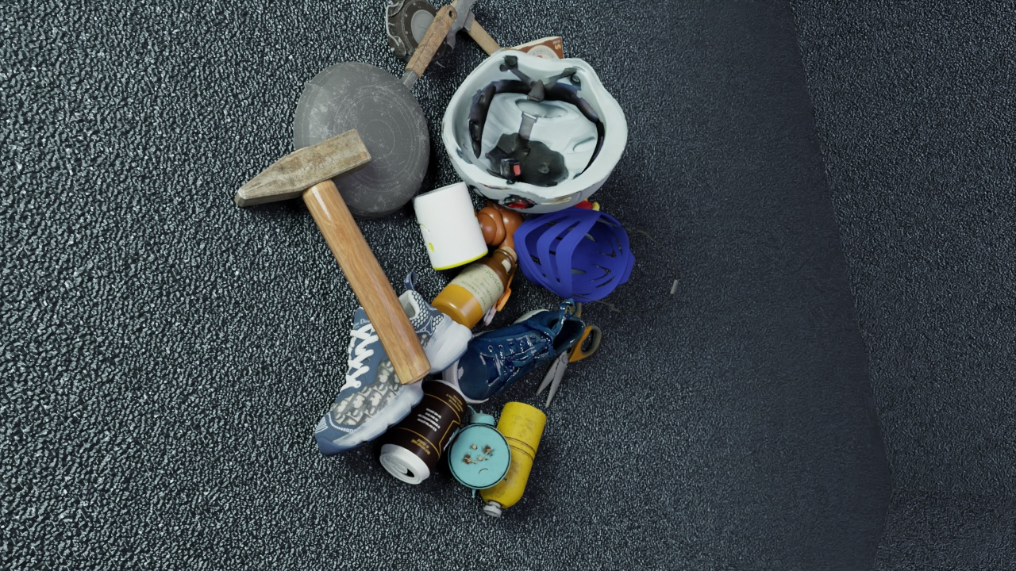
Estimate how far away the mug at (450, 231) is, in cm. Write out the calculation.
Edges: (437, 188), (462, 265)
True size parallel to the image plane ≈ 11.5 cm
Size in pixels = sqrt((462 - 437)^2 + (265 - 188)^2) = 81 px
Focal length ≈ 730 px
Depth = focal length * true size / size in pixels = 730 * 11.5 / 81 = 103.6 cm
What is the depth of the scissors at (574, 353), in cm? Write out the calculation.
Edges: (579, 303), (537, 395)
True size parallel to the image plane ≈ 17.8 cm
Size in pixels = sqrt((579 - 537)^2 + (395 - 303)^2) = 101 px
Depth = focal length * true size / size in pixels = 730 * 17.8 / 101 = 128.7 cm
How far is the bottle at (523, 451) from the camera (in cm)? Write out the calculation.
Edges: (527, 404), (493, 516)
True size parallel to the image plane ≈ 17.8 cm
Size in pixels = sqrt((527 - 493)^2 + (516 - 404)^2) = 117 px
Depth = focal length * true size / size in pixels = 730 * 17.8 / 117 = 111.1 cm
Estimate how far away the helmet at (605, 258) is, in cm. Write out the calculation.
Edges: (515, 247), (676, 267)
True size parallel to the image plane ≈ 25.0 cm
Size in pixels = sqrt((676 - 515)^2 + (267 - 247)^2) = 162 px
Depth = focal length * true size / size in pixels = 730 * 25.0 / 162 = 112.7 cm
